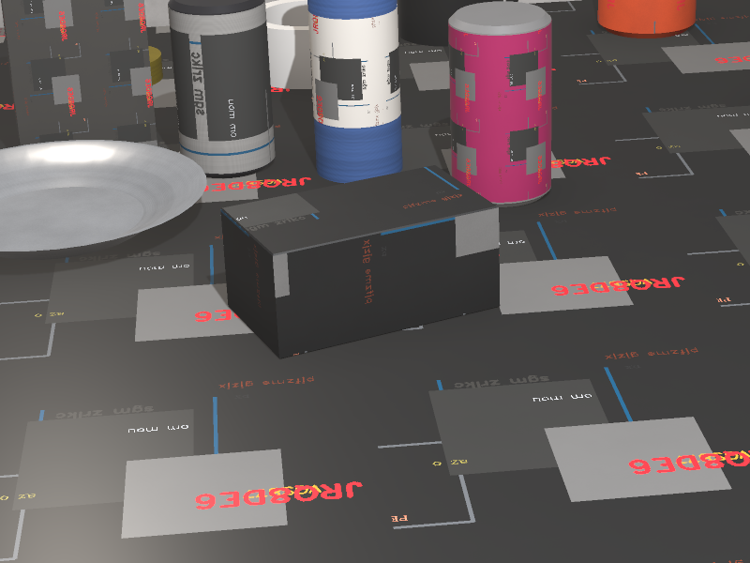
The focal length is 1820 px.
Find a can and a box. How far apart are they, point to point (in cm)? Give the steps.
Can: pixel (501, 100), depth: about 115.4 cm
Box: pixel (360, 259), depth: about 99.4 cm
Difference in the image plane: about 13.5 cm
Depth difference = 115.4 - 99.4 = 16.0 cm
Total distance = sqrt(difference in the image plane^2 + depth difference^2) = sqrt(13.5^2 + 16.0^2) = 20.9 cm
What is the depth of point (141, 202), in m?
1.21
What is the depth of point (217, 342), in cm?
101.9
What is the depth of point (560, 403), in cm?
93.7
